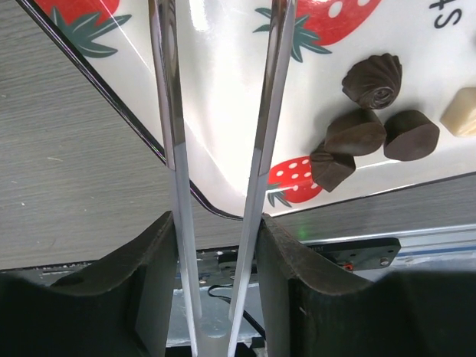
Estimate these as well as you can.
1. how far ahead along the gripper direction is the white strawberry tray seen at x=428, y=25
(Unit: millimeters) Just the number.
71
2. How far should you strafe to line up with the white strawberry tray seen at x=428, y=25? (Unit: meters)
0.100 to the right
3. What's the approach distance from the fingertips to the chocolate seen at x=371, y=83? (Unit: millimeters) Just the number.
60
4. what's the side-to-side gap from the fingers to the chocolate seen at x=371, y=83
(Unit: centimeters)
7.8 to the right
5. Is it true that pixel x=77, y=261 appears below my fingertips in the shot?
yes
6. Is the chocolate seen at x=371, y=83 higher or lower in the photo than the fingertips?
higher
